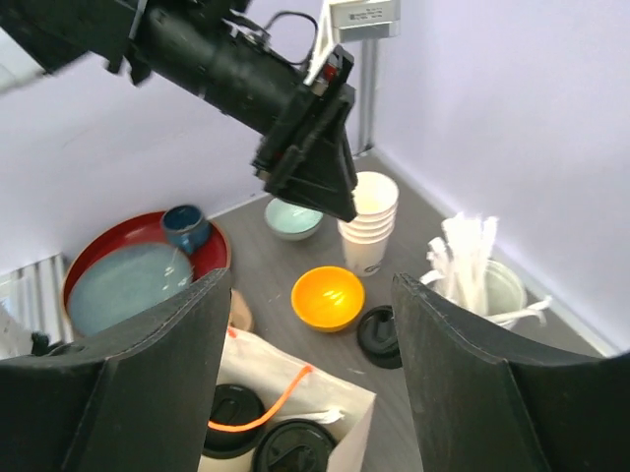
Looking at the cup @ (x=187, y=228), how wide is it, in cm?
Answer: 9.3 centimeters.
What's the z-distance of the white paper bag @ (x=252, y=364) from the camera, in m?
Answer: 0.374 meters.
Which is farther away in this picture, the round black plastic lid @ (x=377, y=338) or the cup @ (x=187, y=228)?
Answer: The cup.
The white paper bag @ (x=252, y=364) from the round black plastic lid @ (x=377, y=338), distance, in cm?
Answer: 24.6 centimeters.
